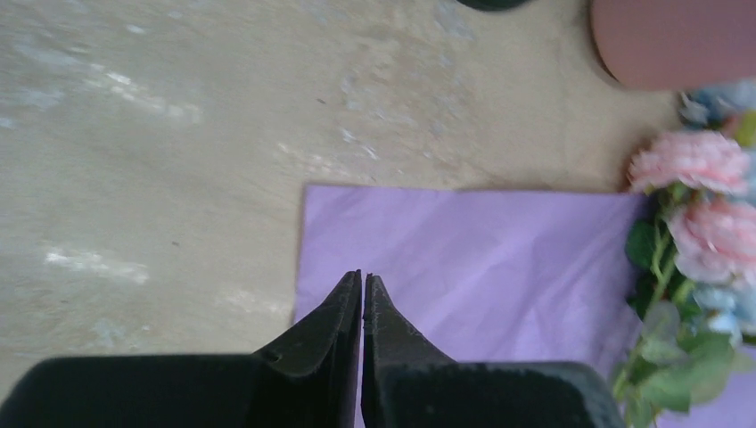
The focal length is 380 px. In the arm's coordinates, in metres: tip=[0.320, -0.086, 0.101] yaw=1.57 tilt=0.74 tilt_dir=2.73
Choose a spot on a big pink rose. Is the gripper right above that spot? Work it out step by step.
Big pink rose: at (712, 226)
Spot straight below the gripper: (318, 232)
Offset right in the picture ~ 0.260 m
Offset up in the picture ~ -0.001 m
Picture right, in the arm's axes = (cos(yaw), sin(yaw)) = (cos(1.57), sin(1.57)) = (0.001, 1.000)
Picture up, in the arm's axes = (-sin(yaw), cos(yaw)) = (-1.000, 0.001)
Move = offset right * picture right + offset up * picture up = 0.260 * (0.001, 1.000) + (-0.001) * (-1.000, 0.001) = (0.001, 0.260) m
Goal = tip + move = (0.320, -0.086) + (0.001, 0.260) = (0.321, 0.174) m
Distance to move = sqrt(0.001**2 + 0.260**2) = 0.260 m
Lined up (within 0.02 m)? 0.260 >= 0.02, so no
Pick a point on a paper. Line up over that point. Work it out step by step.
Paper: at (502, 267)
Spot straight below the gripper: (318, 232)
Offset right in the picture ~ 0.126 m
Offset up in the picture ~ -0.030 m
Picture right, in the arm's axes = (cos(yaw), sin(yaw)) = (cos(1.57), sin(1.57)) = (0.001, 1.000)
Picture up, in the arm's axes = (-sin(yaw), cos(yaw)) = (-1.000, 0.001)
Move = offset right * picture right + offset up * picture up = 0.126 * (0.001, 1.000) + (-0.030) * (-1.000, 0.001) = (0.030, 0.126) m
Goal = tip + move = (0.320, -0.086) + (0.030, 0.126) = (0.350, 0.040) m
Distance to move = sqrt(0.030**2 + 0.126**2) = 0.130 m
Lined up already (within 0.02 m)? 0.130 >= 0.02, so no
